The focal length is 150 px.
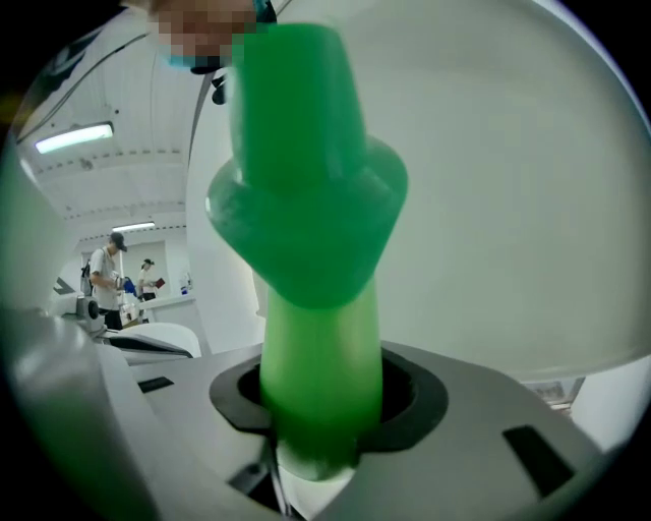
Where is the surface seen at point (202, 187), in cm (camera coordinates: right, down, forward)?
(-38.7, -22.9, 38.0)

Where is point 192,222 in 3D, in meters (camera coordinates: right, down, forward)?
(-0.392, -0.112, 0.362)

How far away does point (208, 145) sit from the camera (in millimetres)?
382

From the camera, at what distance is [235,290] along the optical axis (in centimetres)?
43.2

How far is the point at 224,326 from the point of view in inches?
15.57

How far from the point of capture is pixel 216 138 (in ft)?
1.308

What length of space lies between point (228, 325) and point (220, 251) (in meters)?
0.226

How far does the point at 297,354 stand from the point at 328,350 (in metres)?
0.011

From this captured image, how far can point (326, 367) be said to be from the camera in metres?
0.049

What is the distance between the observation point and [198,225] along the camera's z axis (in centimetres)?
37.3

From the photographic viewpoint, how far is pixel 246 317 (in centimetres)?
44.5

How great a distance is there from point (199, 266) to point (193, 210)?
0.170m

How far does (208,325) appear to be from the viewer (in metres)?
0.365

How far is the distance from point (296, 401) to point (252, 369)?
0.025m

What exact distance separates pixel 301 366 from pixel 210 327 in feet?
1.597

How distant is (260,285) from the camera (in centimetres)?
44.2

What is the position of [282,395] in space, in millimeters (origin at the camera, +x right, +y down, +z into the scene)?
(-18, 54, 49)
